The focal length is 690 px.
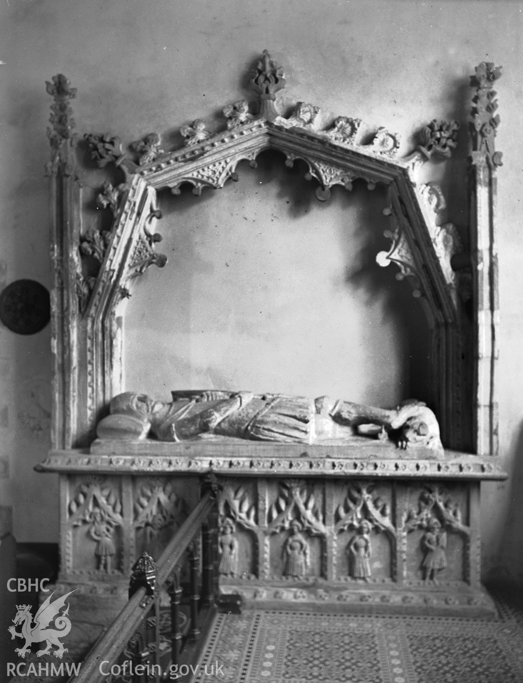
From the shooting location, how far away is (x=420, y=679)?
3.26m

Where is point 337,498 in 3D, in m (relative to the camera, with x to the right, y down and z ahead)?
(0.45, 0.93, 4.09)

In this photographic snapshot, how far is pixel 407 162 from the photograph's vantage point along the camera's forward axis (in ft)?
13.9

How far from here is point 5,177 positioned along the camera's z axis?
4715mm

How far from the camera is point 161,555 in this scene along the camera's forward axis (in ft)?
9.51

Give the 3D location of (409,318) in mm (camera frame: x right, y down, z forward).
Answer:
(971, -151, 4535)

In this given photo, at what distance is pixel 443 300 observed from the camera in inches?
167

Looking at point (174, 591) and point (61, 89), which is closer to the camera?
point (174, 591)

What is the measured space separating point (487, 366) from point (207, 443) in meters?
1.73

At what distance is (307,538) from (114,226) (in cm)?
228

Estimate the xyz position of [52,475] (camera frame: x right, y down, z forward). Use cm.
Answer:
(-147, 94, 487)

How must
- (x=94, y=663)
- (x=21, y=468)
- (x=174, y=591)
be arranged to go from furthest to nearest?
(x=21, y=468) → (x=174, y=591) → (x=94, y=663)

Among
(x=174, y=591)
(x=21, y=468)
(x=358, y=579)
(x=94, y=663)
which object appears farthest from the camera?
(x=21, y=468)

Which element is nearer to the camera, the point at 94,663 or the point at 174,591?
the point at 94,663

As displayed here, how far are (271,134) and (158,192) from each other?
839 millimetres

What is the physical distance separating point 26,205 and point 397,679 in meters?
3.69

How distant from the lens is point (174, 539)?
3105 mm

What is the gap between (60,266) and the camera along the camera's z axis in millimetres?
4453

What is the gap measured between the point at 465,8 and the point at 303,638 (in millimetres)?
3923

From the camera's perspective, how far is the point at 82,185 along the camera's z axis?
4.54 m

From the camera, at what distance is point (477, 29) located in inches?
172

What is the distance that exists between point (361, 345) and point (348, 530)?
47.0 inches

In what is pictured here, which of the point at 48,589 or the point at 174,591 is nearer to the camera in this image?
the point at 174,591
